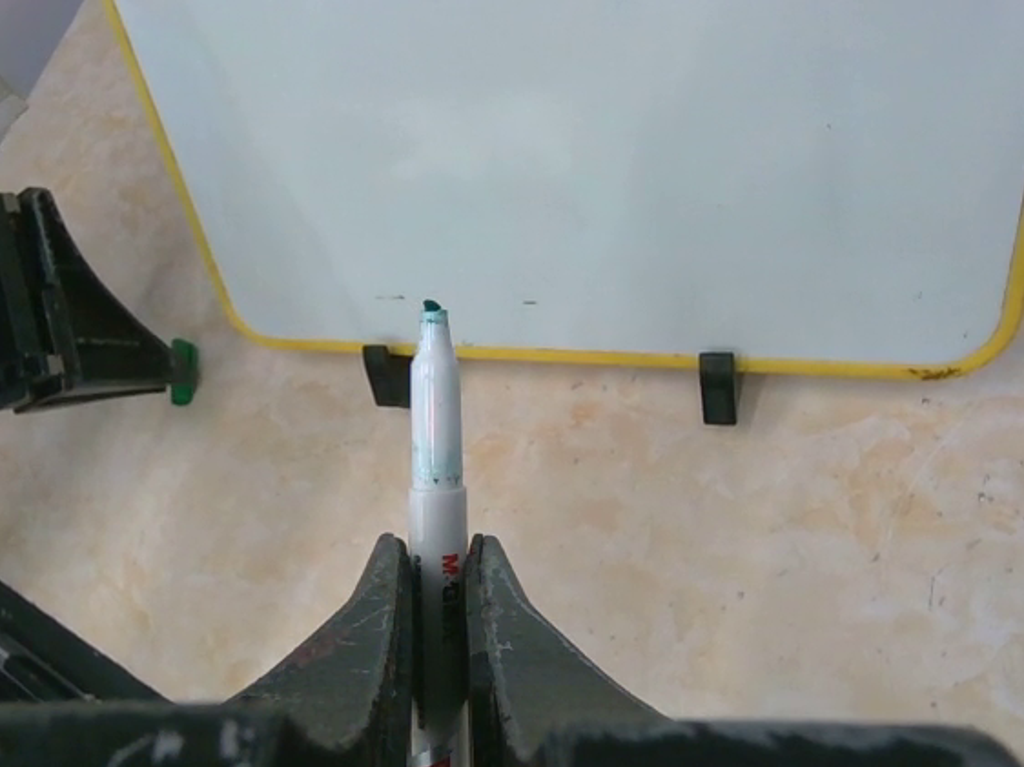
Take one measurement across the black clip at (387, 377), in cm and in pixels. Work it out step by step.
Physical span: about 2.9 cm
Edge pixels: (387, 347), (387, 407)
Span in pixels = 407 - 347 = 60 px
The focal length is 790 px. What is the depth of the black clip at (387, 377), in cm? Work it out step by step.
Depth = focal length * physical span / span in pixels = 790 * 2.9 / 60 = 38.2 cm
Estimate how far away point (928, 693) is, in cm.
27.3
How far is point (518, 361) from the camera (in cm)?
38.3
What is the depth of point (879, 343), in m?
0.281
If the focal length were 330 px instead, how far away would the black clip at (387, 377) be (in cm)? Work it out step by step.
Depth = focal length * physical span / span in pixels = 330 * 2.9 / 60 = 15.9 cm
